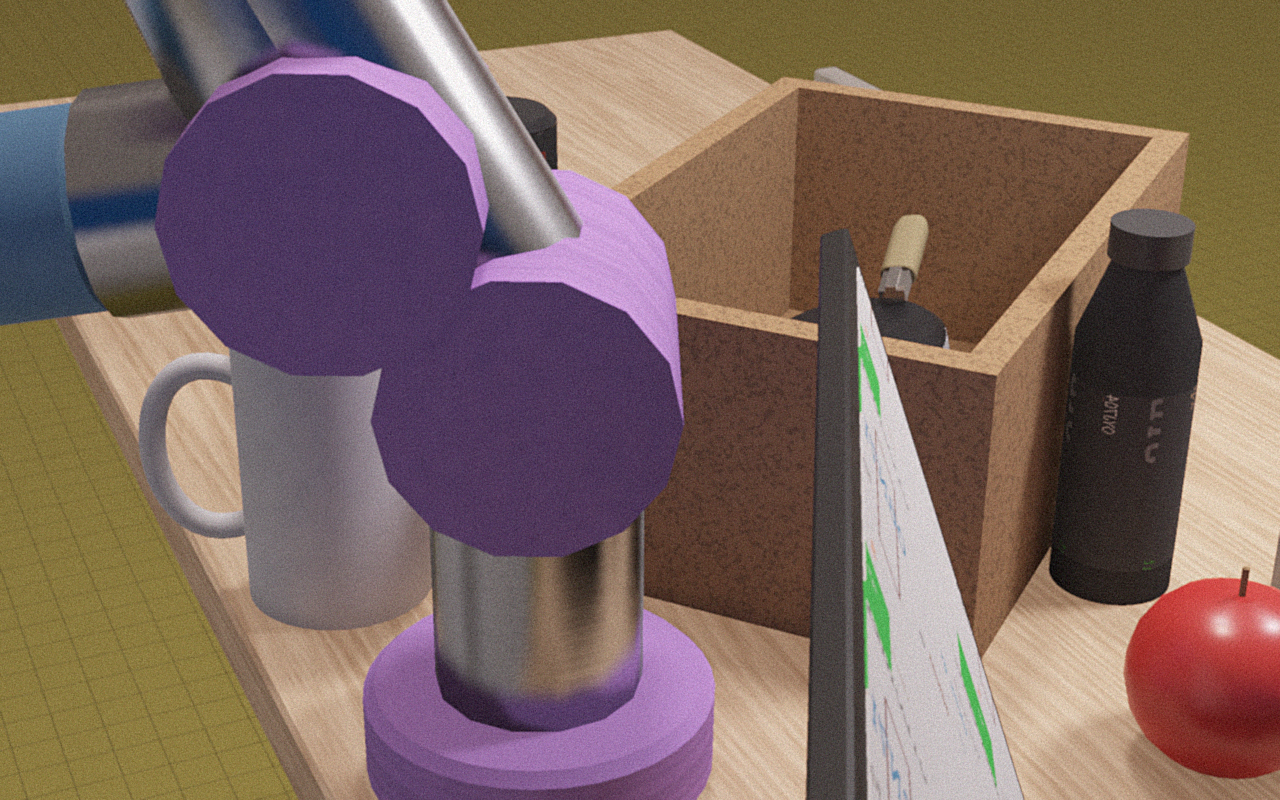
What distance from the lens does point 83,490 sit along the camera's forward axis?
94.35 inches

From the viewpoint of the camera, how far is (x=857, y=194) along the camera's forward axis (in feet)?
3.202

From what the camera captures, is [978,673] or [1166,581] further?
[1166,581]

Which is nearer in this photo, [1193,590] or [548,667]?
[548,667]

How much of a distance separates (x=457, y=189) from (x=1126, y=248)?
28.9 cm

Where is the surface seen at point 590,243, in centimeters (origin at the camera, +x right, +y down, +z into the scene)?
(-1.4, -4.6, 57.7)

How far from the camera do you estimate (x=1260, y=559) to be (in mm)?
792

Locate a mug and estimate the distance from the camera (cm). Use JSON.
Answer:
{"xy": [300, 494], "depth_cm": 71.5}

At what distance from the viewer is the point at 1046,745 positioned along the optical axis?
0.675 meters

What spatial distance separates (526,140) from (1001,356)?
0.196m

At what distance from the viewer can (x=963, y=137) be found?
0.940 m

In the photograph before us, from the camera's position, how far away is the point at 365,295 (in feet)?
1.772

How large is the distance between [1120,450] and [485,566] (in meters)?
0.263

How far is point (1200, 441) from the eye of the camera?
2.916ft

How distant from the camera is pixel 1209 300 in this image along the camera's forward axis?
9.767ft

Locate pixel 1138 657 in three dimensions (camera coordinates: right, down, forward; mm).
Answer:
(163, 84, 650)

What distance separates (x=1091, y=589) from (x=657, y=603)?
16.6cm

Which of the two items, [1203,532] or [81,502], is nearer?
[1203,532]
